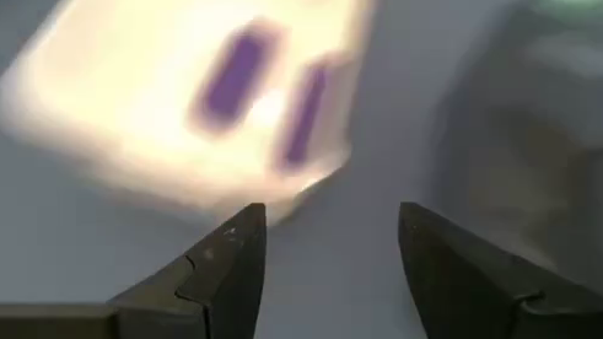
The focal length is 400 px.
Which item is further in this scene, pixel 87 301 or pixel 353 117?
pixel 353 117

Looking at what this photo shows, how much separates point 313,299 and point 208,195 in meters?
0.085

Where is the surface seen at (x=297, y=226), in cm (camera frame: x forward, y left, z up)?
(24.2, 0.2, -3.4)

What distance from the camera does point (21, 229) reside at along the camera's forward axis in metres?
0.215

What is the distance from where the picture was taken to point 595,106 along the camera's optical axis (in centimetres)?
32.5

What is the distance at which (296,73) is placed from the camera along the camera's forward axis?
0.934 ft

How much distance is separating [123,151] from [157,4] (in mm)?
109

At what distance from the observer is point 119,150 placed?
0.240 meters

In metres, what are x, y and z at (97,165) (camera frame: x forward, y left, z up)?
(0.236, 0.123, 0.003)

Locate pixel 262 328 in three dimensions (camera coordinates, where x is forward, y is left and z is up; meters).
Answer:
(0.216, 0.021, -0.085)

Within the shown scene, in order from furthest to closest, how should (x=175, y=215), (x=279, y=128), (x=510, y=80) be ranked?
(x=510, y=80) → (x=279, y=128) → (x=175, y=215)

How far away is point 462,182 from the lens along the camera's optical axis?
27.5 cm

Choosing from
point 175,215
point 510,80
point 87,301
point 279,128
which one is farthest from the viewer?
point 510,80

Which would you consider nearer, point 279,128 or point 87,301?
point 87,301

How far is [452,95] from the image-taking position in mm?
305

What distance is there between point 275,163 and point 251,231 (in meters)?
0.166

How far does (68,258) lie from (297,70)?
0.611ft

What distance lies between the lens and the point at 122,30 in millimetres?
233

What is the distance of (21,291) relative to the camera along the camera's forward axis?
0.666ft

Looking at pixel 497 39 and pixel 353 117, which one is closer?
pixel 353 117

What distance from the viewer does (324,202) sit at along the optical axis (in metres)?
0.252

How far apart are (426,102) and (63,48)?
0.776 feet

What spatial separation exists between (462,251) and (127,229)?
0.650 feet
